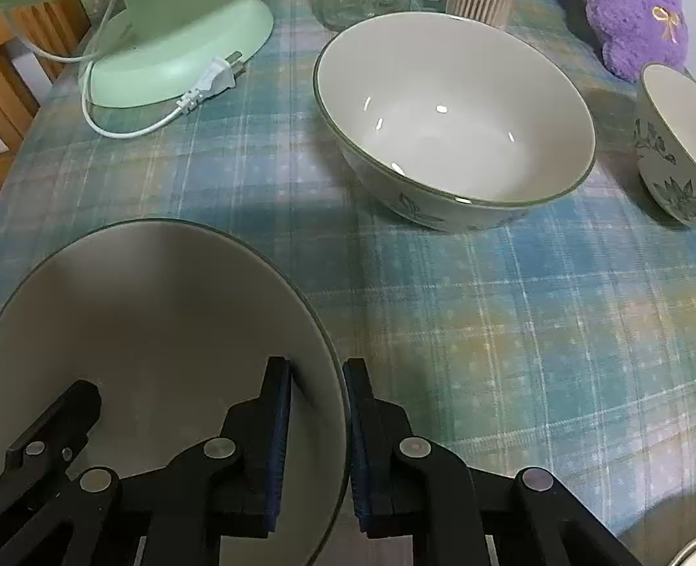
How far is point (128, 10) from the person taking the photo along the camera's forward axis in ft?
0.717

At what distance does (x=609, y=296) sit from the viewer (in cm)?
18.8

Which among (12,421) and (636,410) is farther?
(636,410)

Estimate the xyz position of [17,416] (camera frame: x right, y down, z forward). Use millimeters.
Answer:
(-116, 49, 100)

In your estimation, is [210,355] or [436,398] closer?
[210,355]

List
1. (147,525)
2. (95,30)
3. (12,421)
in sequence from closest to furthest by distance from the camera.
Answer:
(147,525) < (12,421) < (95,30)

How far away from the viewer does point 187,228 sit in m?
0.116

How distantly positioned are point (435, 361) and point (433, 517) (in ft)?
0.378

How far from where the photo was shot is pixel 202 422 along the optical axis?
14.4 centimetres

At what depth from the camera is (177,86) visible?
233 mm

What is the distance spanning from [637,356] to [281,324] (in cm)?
19.1

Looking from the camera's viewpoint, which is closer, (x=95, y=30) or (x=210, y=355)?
(x=210, y=355)

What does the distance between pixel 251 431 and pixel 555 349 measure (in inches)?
6.08

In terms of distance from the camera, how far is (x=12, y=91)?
0.341 meters

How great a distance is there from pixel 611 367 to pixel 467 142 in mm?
142

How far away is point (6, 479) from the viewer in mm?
70

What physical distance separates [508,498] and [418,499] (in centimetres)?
1.9

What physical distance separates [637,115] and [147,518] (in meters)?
0.292

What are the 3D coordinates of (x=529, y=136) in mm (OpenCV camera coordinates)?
(94, -73, 180)

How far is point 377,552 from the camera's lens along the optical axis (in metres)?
0.139

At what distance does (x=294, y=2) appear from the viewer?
0.293 metres

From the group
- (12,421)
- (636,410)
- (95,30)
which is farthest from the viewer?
(95,30)

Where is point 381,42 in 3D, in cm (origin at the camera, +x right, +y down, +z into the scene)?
(1.9, -11.7, 17.1)
